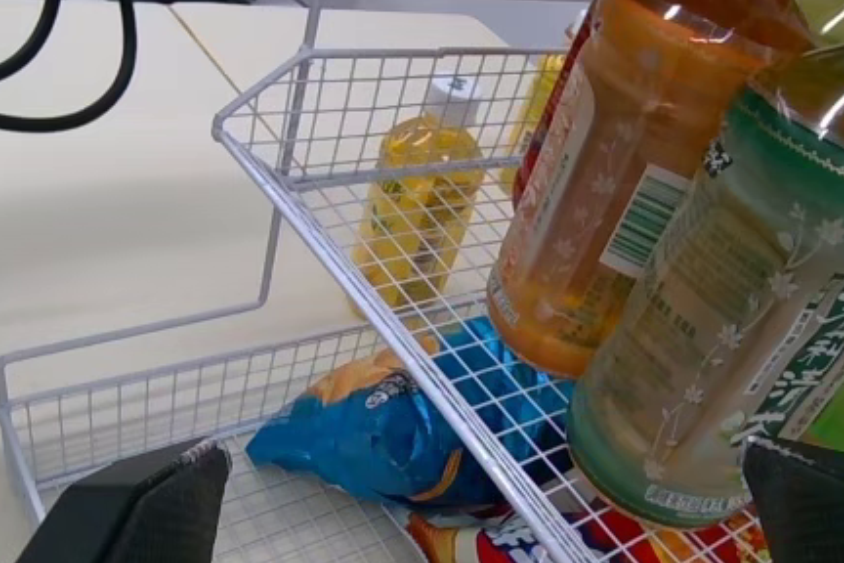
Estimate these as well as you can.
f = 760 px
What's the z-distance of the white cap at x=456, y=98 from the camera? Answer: 37.9 cm, roughly.
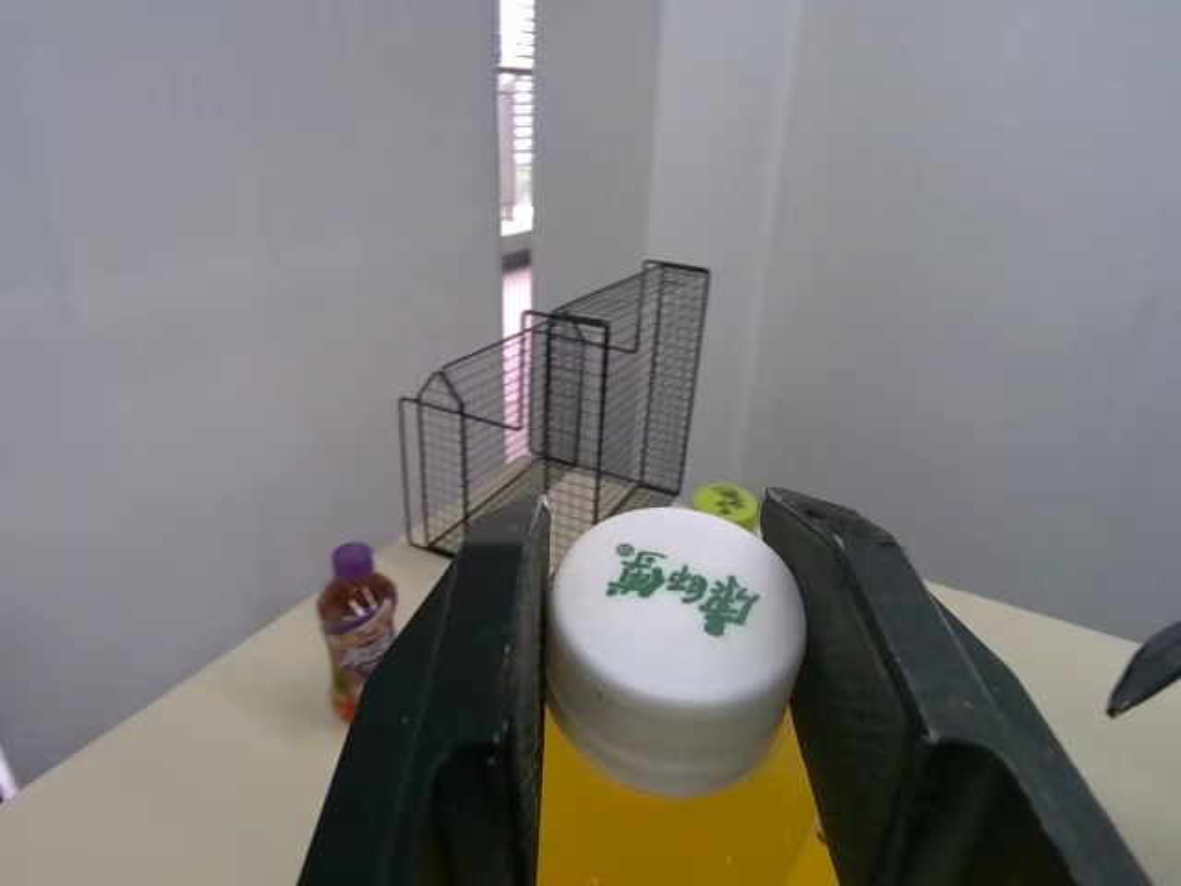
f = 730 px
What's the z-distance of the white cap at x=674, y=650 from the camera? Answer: 7.7 cm, roughly.
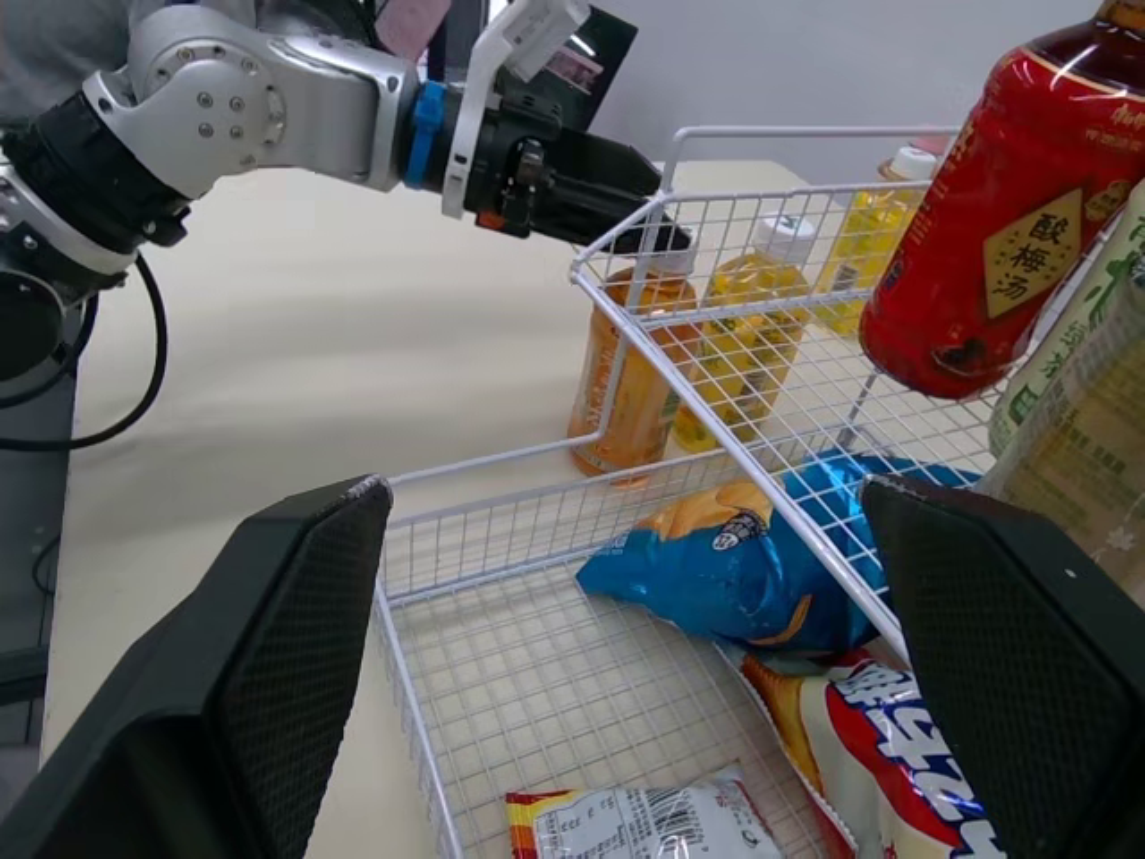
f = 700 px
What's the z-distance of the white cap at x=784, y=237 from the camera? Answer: 35.4 cm, roughly.
